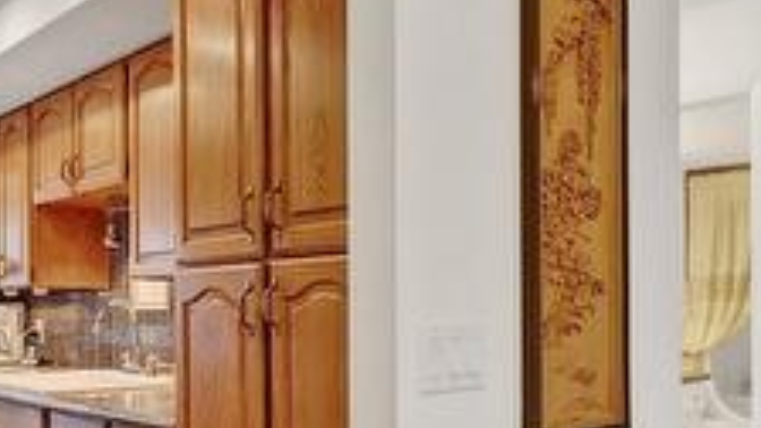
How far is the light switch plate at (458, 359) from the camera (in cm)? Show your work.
Endpoints: (416, 359), (490, 359)
True size ≈ 13.0 cm
Size in the image = 490 − 416 = 74 px
Focal length ≈ 820 px
Distance from the camera = focal length × true size / size in the image = 820 × 13.0 / 74 = 144.1 cm
